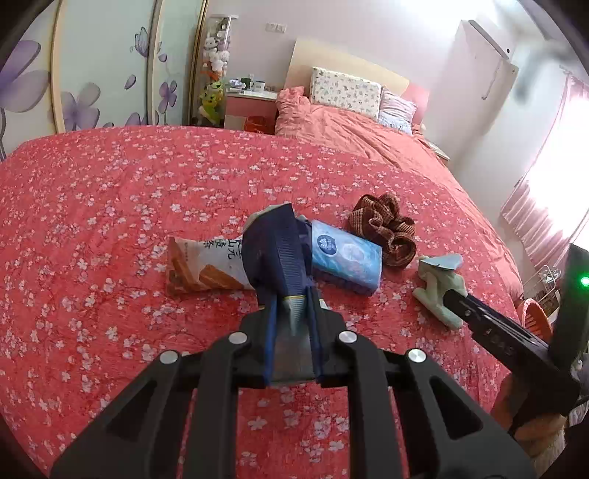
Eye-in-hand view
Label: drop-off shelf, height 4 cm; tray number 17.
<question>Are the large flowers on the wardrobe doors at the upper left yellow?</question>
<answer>No, they are purple.</answer>
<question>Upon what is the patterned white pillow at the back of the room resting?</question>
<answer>The bed with pink bedding</answer>
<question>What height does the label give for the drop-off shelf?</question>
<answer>4 cm</answer>
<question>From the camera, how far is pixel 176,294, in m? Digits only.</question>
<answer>0.151</answer>
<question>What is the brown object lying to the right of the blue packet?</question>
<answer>A checked scrunchie</answer>
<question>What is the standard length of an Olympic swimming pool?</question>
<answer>50 metres</answer>
